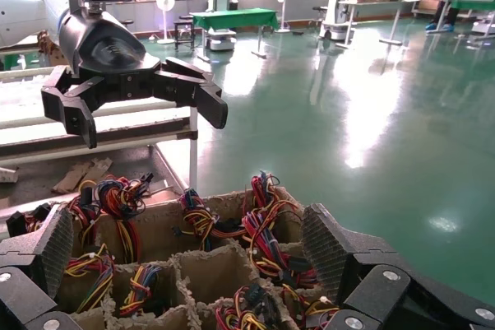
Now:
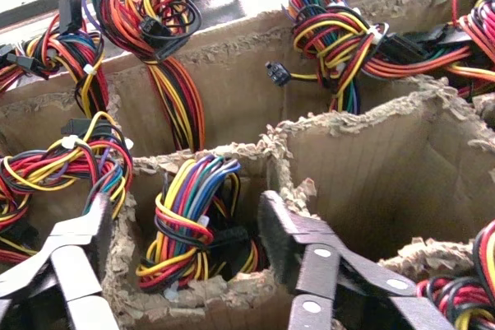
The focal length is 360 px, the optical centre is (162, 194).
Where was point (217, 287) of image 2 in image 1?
[152, 315]
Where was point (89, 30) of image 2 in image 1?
[93, 203]
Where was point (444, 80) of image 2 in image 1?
[237, 241]
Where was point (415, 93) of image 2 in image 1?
[228, 245]
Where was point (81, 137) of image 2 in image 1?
[96, 253]
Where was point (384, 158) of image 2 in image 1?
[219, 271]
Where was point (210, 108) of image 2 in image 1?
[143, 243]
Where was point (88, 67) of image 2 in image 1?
[92, 221]
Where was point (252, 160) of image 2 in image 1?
[165, 268]
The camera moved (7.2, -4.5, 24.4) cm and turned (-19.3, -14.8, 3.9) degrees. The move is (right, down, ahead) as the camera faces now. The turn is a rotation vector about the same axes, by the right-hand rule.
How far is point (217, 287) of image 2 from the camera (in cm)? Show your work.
Match in image 1: (152, 315)
Lens distortion: small
With the camera's turn undone = (152, 315) rotated by (19.3, 14.8, -3.9) degrees = (249, 188)
Parallax in y = 188 - 287 = -99 px
Pixels from centre = 188 - 194 = -6 px
Depth = (focal length × move down - pixels from centre × move ahead) / parallax = (360 × (-4.5) - (-6) × 24.4) / (-99) = (-1620 - (-146.4)) / (-99) = -1473.6 / (-99) = 14.9 cm
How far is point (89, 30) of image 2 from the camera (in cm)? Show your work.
Match in image 1: (93, 203)
Lens distortion: small
With the camera's turn undone = (93, 203) rotated by (19.3, 14.8, -3.9) degrees = (183, 80)
Parallax in x = 183 - 89 = 94 px
Pixels from centre = 183 - 162 = 21 px
Depth = (focal length × move right - pixels from centre × move ahead) / parallax = (360 × 7.2 - 21 × 24.4) / 94 = (2592 - 512.4) / 94 = 2079.6 / 94 = 22.1 cm
